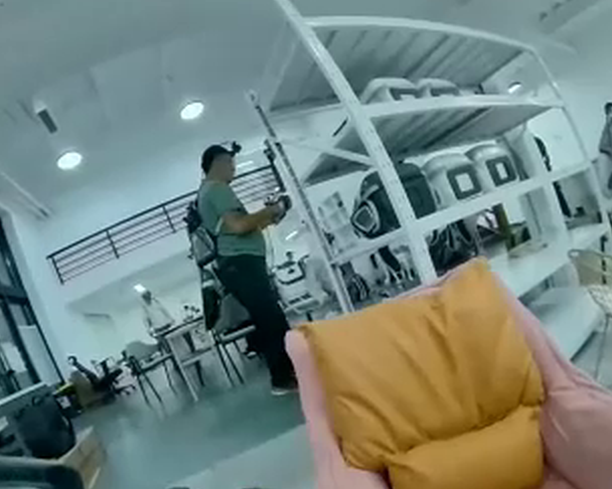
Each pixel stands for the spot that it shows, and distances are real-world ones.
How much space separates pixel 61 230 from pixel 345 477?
284.84 inches

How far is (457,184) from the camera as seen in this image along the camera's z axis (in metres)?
1.45

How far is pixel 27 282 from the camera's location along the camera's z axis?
4.28 metres

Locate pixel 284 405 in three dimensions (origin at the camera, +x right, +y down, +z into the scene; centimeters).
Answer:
(-9.4, 99.0, 172.7)

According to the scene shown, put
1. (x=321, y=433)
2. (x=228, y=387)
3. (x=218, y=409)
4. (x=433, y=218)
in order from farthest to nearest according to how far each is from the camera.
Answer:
1. (x=228, y=387)
2. (x=218, y=409)
3. (x=433, y=218)
4. (x=321, y=433)

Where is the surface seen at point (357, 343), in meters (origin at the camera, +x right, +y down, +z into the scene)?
(0.119, 0.210, 0.663)

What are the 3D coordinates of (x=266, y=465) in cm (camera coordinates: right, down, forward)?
(-13.9, 106.6, 121.9)

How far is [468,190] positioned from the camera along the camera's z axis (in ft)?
4.83

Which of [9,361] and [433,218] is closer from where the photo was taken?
[433,218]

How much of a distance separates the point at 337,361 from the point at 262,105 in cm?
139.6

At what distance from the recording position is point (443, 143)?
200.3cm

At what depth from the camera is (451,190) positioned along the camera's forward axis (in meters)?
1.42

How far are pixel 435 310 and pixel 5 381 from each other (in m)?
5.07

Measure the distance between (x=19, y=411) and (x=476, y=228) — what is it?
3.38 metres

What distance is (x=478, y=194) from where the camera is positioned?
58.95 inches

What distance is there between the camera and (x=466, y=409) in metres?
0.57

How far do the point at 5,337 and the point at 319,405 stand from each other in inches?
210.41

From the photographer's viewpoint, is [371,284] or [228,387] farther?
[371,284]

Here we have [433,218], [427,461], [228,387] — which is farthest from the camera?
[228,387]

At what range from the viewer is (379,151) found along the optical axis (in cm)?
105.1

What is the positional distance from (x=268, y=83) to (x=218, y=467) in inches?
73.64

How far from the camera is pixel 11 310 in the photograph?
3509mm

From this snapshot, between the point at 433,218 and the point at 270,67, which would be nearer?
the point at 433,218
